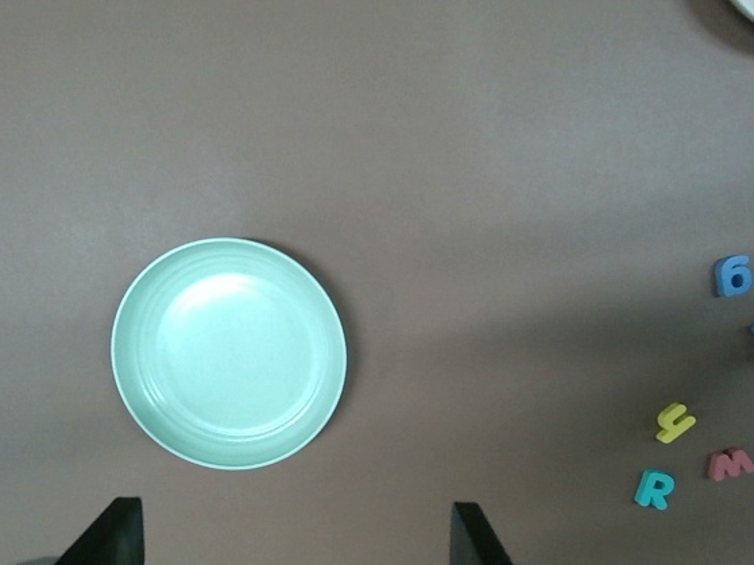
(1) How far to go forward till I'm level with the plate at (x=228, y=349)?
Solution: 0.298 m
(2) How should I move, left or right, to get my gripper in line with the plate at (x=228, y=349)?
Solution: left
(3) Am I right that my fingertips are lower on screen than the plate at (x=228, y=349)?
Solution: yes
